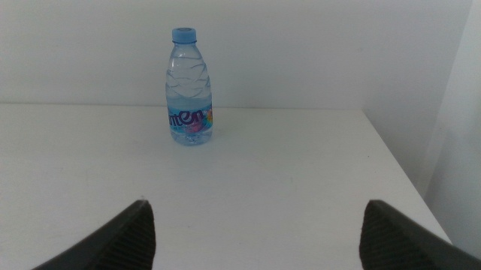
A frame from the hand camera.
Considering the location of the bottle @ 188,85, what displacement along the camera's left/right, up/down and forward/back would the blue cap @ 183,34 need to reach it?
(A) 0.5 centimetres to the right / 6.6 centimetres up / 1.7 centimetres forward
(B) 0.5 centimetres to the right / 6.6 centimetres down / 1.7 centimetres forward
-> B
The gripper's maximum opening is 10 centimetres. Is the bottle too wide to go between the fingers?
(A) Yes
(B) No
-> B
